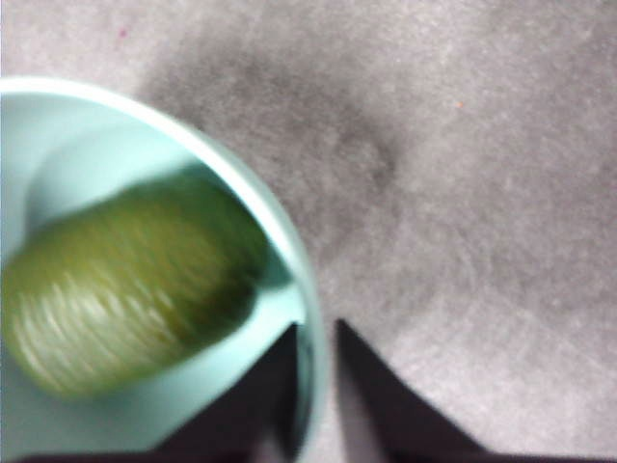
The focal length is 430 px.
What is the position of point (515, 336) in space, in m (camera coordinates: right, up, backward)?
(0.061, -0.032, -0.134)

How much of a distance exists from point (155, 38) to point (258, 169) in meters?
0.053

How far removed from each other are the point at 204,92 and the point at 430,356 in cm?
11.2

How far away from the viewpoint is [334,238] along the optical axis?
0.140 m

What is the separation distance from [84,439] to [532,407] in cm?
14.0

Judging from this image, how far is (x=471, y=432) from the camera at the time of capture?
0.471 ft

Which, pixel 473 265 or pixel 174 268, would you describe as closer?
pixel 174 268

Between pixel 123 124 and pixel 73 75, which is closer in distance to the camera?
pixel 123 124

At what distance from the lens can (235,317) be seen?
0.113 meters

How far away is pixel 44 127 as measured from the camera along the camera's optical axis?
11.7 centimetres

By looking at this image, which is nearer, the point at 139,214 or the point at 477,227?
the point at 139,214

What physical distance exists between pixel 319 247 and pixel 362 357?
5.1 cm

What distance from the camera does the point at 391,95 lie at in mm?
127

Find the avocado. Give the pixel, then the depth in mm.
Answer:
(129,290), 101 mm

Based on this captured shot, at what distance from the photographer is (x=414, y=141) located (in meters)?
0.128

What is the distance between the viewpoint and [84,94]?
9.9 cm

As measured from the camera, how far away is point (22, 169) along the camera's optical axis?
0.126 meters

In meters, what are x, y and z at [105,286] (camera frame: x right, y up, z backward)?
(-0.049, -0.013, -0.101)
